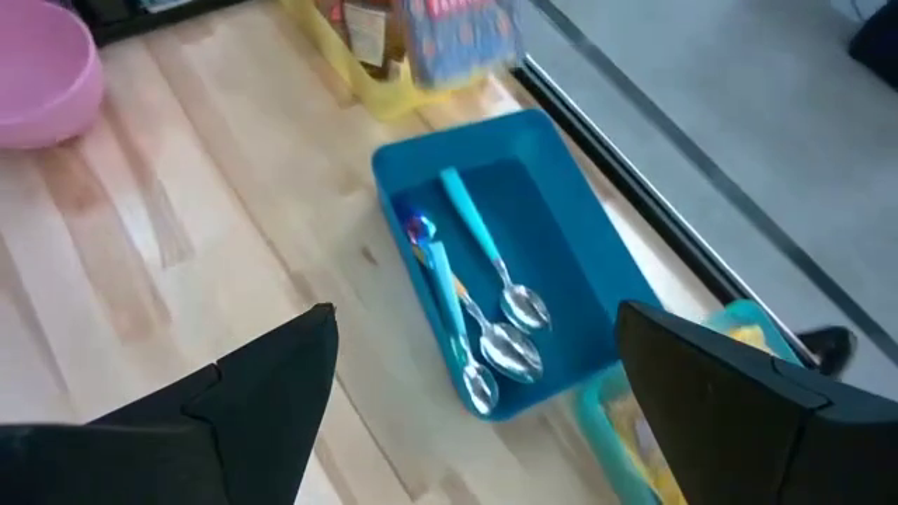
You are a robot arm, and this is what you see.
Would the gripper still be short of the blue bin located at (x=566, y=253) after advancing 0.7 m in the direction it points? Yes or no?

No.

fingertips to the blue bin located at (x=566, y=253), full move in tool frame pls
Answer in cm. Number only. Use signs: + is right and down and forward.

(11.1, 11.2, 34.4)

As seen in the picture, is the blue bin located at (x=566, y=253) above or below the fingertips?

Above.

